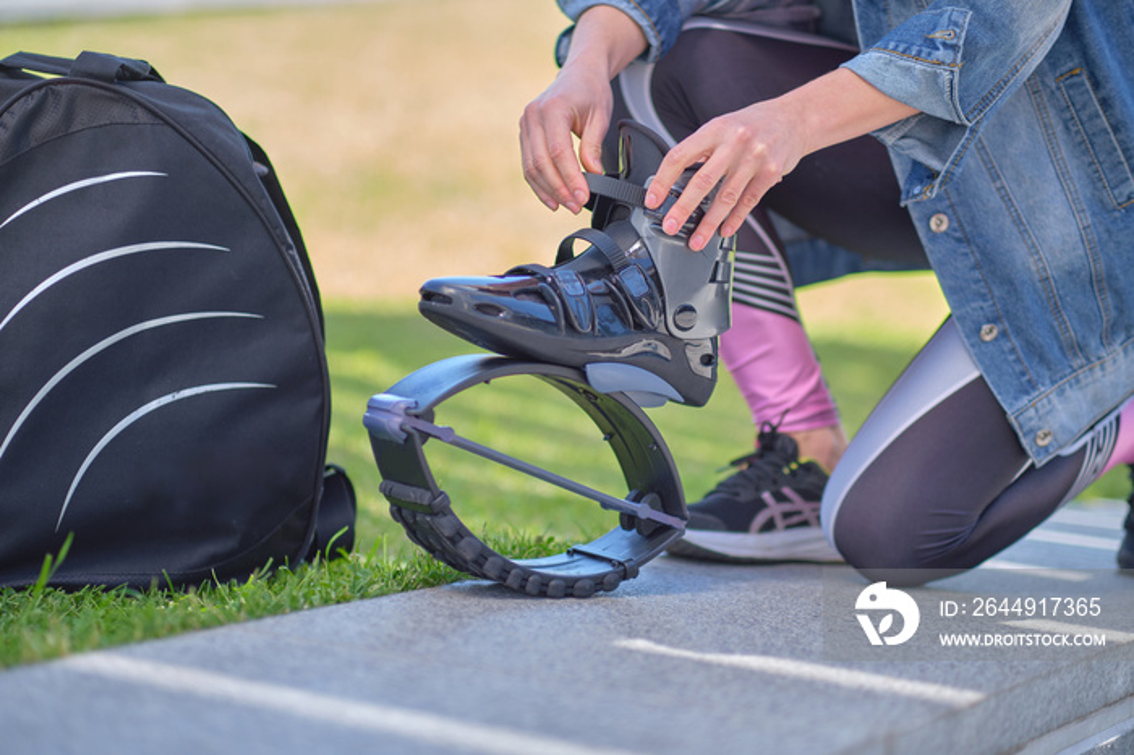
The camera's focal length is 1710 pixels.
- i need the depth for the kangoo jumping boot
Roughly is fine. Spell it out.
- One hundred seventy centimetres
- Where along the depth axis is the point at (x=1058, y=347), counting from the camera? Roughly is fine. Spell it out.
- One hundred ninety centimetres
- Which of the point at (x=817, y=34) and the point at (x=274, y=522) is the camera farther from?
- The point at (x=817, y=34)
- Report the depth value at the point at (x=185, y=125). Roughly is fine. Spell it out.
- One hundred seventy centimetres
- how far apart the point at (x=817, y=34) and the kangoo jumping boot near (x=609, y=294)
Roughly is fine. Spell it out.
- Sixty-two centimetres
